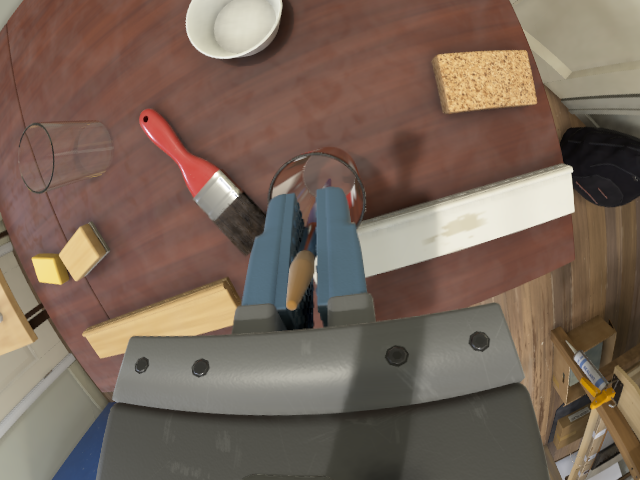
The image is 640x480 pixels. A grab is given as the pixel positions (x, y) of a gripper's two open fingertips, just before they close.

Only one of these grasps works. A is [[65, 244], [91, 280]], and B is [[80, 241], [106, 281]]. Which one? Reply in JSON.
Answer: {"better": "A", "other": "finger_hits_object"}

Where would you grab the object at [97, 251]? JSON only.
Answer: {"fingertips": [[74, 230], [100, 270]]}

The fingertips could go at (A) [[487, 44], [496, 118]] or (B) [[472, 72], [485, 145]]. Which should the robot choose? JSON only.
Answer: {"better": "A", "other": "finger_hits_object"}

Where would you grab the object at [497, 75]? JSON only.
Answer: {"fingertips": [[474, 46], [489, 118]]}

